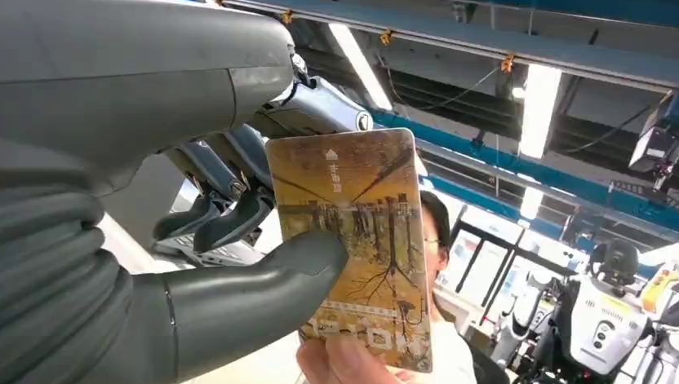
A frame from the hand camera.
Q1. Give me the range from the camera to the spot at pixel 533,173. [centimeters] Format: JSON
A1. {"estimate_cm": 305.3}

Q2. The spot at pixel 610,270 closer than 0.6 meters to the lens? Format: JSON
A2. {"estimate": false}

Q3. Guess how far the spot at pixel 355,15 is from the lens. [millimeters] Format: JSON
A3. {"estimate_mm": 2372}

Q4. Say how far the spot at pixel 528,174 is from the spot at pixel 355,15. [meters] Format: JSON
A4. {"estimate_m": 2.006}

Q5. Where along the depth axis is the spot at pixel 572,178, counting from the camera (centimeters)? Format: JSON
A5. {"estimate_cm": 293.0}

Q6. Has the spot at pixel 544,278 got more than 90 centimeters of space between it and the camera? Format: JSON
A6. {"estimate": true}

